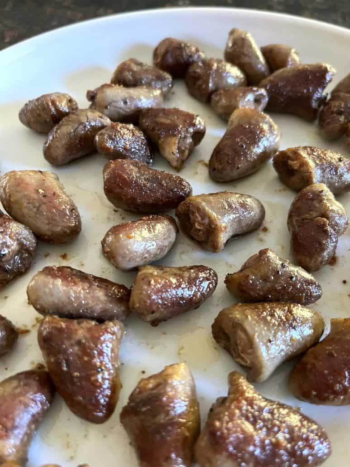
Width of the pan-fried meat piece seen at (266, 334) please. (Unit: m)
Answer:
0.021 m
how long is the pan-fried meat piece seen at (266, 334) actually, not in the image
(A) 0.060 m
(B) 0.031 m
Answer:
B
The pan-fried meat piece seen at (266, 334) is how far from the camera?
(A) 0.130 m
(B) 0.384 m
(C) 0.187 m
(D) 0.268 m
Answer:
C
